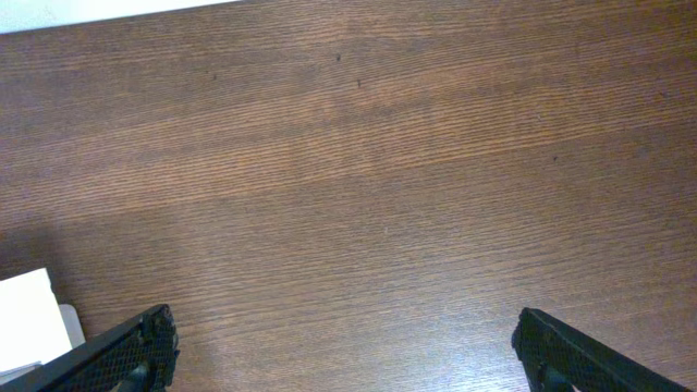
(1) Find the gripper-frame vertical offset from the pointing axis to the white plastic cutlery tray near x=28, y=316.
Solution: 4.2 inches down
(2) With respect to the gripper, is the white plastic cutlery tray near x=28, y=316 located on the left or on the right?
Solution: left
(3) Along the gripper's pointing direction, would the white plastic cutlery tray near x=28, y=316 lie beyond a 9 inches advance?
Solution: nope
